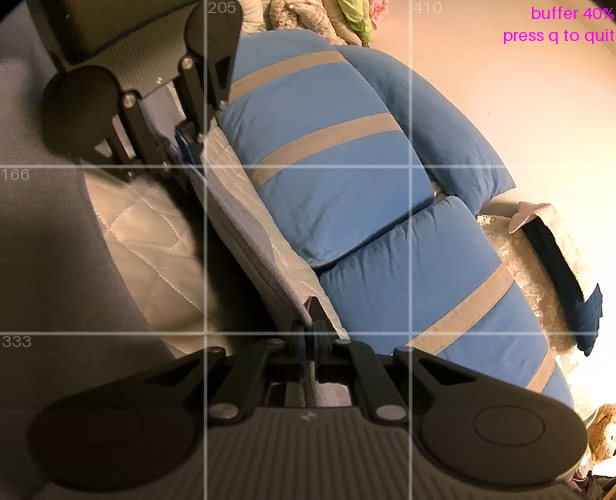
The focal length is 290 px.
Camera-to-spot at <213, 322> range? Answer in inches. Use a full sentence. From the viewpoint of this photo, the spot at <213, 322> is 7.7 inches away.
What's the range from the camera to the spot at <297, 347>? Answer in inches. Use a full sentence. In this image, the depth of the spot at <297, 347> is roughly 4.1 inches.
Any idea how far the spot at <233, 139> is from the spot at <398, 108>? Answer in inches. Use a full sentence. The actual distance between the spot at <233, 139> and the spot at <398, 108> is close to 15.7 inches.
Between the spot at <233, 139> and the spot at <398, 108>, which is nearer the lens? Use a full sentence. When the spot at <398, 108> and the spot at <233, 139> are compared by distance to the camera, the closer is the spot at <233, 139>.
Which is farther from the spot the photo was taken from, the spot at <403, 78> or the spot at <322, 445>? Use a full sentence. Looking at the spot at <403, 78> and the spot at <322, 445>, the one further back is the spot at <403, 78>.
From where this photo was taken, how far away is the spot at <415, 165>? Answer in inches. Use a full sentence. The estimated depth of the spot at <415, 165> from the camera is 20.4 inches.
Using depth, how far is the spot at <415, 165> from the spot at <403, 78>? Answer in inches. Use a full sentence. The vector from the spot at <415, 165> to the spot at <403, 78> has a length of 12.2 inches.
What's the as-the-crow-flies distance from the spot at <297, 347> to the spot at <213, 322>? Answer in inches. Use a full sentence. distance from the spot at <297, 347> to the spot at <213, 322> is roughly 4.3 inches
